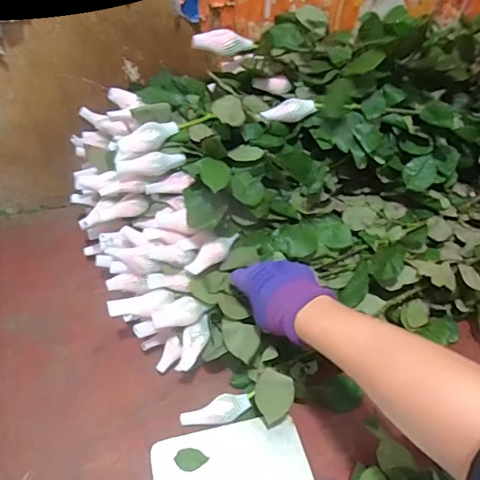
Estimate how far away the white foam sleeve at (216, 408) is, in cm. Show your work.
Edge pixels: (180, 414), (251, 405)
Real size ≈ 8.8 cm
Size in the image = √((251 − 180)² + (414 − 405)²) = 72 px
Focal length ≈ 460 px
Distance = focal length × real size / size in the image = 460 × 8.8 / 72 = 56.2 cm
